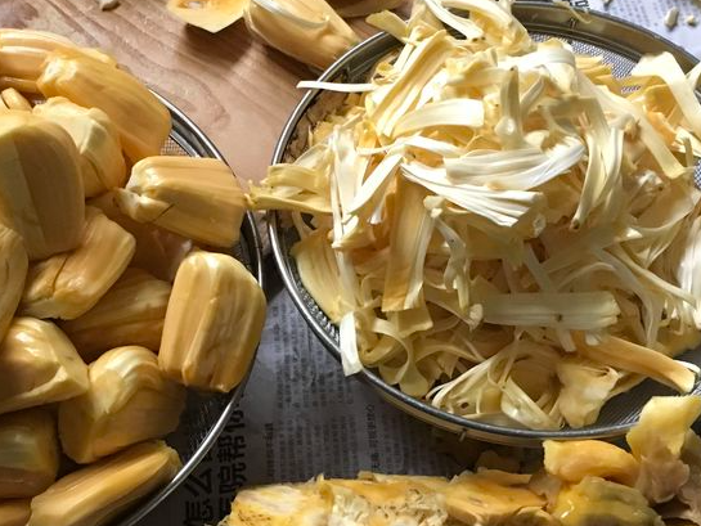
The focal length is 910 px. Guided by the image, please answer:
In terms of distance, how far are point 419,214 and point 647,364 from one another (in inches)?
7.2

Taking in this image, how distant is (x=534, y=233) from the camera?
0.60 m

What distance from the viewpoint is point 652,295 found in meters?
0.63

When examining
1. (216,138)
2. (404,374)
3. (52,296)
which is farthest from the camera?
(216,138)

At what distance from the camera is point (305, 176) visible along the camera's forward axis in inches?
24.8

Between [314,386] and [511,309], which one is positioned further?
[314,386]

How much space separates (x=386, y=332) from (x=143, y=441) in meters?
0.17

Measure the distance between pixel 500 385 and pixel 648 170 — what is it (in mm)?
173

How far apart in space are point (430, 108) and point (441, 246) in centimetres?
9

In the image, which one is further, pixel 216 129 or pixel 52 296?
pixel 216 129

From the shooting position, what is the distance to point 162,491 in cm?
56

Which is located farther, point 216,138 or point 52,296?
point 216,138

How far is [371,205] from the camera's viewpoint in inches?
23.7

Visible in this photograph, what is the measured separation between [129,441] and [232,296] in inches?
4.3

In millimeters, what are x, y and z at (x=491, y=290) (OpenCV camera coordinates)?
(93, 18, 616)

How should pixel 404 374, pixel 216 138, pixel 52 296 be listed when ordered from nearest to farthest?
pixel 52 296
pixel 404 374
pixel 216 138

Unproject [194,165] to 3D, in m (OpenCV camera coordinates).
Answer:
(-0.10, -0.06, 0.58)

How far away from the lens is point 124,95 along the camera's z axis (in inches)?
23.1

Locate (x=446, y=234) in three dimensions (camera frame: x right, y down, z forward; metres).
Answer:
(0.06, -0.02, 0.58)

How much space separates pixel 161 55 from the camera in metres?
0.75

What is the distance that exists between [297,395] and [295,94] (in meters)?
0.24

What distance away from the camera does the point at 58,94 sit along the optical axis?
587 millimetres

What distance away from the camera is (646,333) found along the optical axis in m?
0.64
